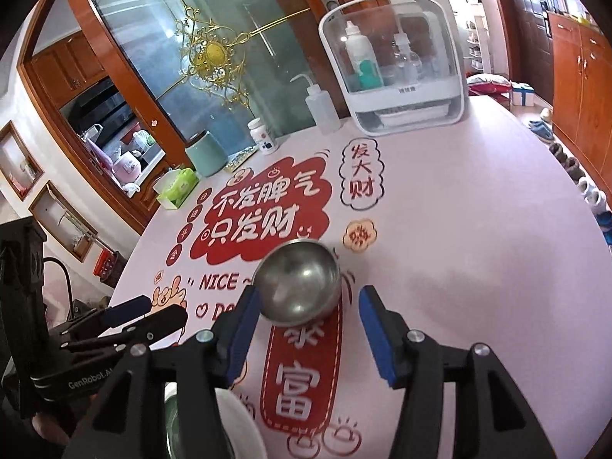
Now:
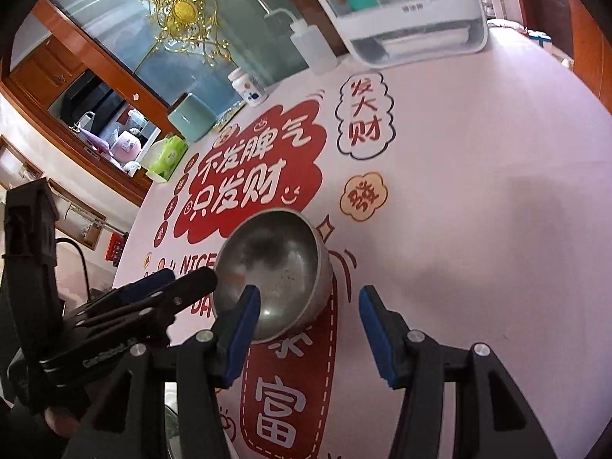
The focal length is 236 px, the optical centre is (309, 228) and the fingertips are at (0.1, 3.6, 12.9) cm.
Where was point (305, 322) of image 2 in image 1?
[320, 318]
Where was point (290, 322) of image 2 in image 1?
[309, 318]
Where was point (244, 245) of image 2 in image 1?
[276, 265]
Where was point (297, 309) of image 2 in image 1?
[314, 309]
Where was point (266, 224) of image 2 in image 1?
[294, 251]
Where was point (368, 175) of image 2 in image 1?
[363, 221]
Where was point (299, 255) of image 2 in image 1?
[320, 272]
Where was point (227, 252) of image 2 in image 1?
[264, 267]
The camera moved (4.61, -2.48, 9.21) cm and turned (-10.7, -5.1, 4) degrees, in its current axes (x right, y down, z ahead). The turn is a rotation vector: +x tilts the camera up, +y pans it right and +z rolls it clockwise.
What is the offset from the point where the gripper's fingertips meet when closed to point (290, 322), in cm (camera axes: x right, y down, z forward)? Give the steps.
Match in image 1: (309, 318)
Lens distortion: small
Without the rotation = (309, 318) rotated by (10.7, 5.1, -4) degrees = (334, 270)
Parallax in y = 270 - 322 = -52 px
Pixels from centre = 270 - 228 = 42 px
Depth = (focal length × move down - pixels from centre × move ahead) / parallax = (236 × (-2.48) - 42 × 9.21) / (-52) = (-585.28 - 386.82) / (-52) = -972.1 / (-52) = 18.7 cm
Right of the camera ≈ -1.6 cm
Down from the camera ≈ 7.8 cm
Offset = (right, down, depth) - fingertips = (-1.6, 7.8, 18.7) - (0.1, 3.6, 12.9) = (-1.7, 4.2, 5.8) cm
Between the fingers? no
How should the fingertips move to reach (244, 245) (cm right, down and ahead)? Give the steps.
Match in image 1: (276, 265)
Lens distortion: small
Without the rotation = (276, 265) rotated by (10.7, 5.1, -4) degrees = (299, 222)
Parallax in x = 299 - 244 = 55 px
Pixels from centre = 299 - 309 = -10 px
Depth = (focal length × move right - pixels from centre × move ahead) / parallax = (236 × 4.61 - (-10) × 9.21) / 55 = (1087.96 - (-92.1)) / 55 = 1180.06 / 55 = 21.5 cm
Right of the camera ≈ -6.1 cm
Down from the camera ≈ 1.6 cm
Offset = (right, down, depth) - fingertips = (-6.1, 1.6, 21.5) - (0.1, 3.6, 12.9) = (-6.2, -2.0, 8.6) cm
Between the fingers? no
